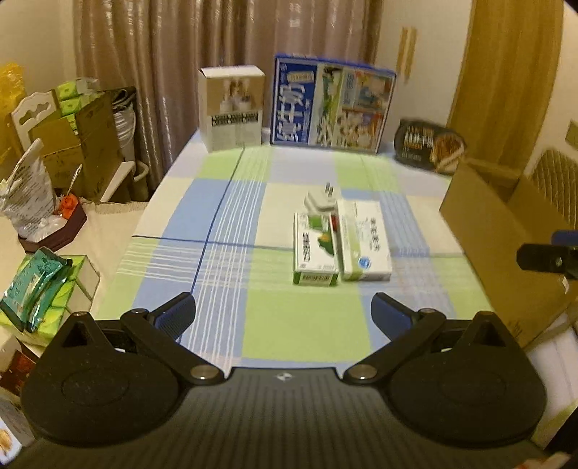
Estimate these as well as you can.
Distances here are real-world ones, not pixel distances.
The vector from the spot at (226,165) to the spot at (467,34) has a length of 79.3 cm.
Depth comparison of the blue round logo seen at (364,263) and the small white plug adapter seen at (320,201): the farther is the small white plug adapter.
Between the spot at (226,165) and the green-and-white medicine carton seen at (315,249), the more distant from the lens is the spot at (226,165).
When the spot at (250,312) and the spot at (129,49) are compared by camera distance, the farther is the spot at (129,49).
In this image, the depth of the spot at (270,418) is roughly 4.6 cm.
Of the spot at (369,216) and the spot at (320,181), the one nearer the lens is the spot at (369,216).
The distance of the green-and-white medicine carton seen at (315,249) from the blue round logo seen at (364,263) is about 6.9 cm.
